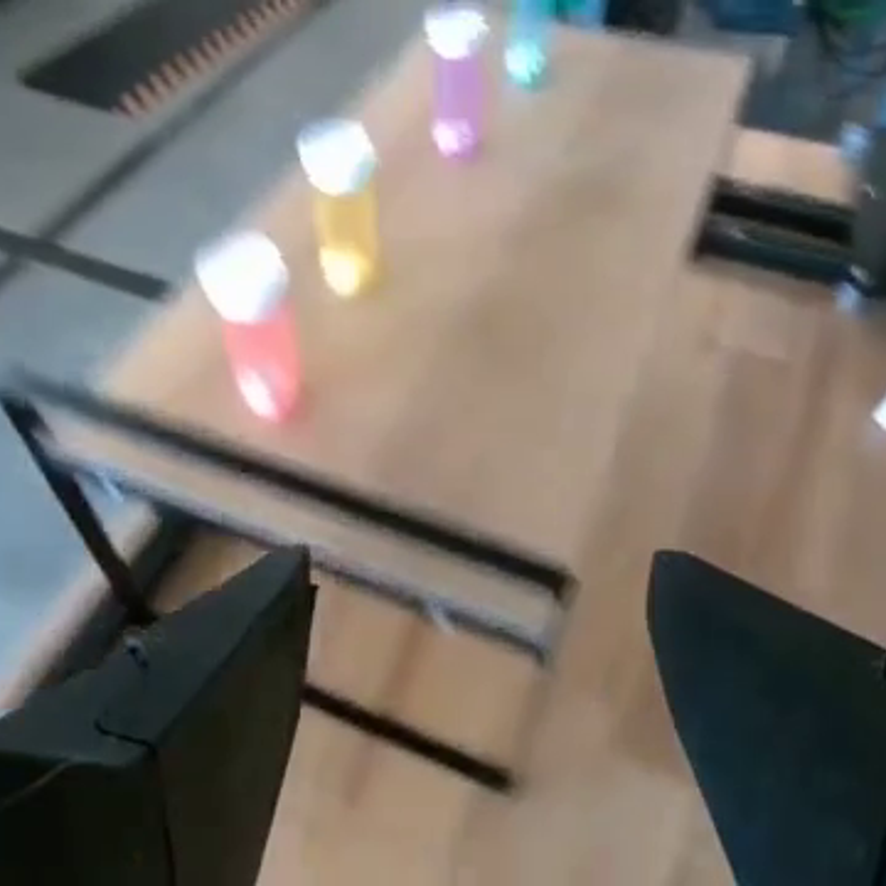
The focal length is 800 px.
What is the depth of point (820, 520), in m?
0.439
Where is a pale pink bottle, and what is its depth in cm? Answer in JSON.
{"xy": [239, 269], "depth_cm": 25.8}
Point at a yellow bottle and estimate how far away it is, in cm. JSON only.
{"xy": [350, 210], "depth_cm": 31.3}
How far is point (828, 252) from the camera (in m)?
0.560
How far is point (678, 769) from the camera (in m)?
0.357
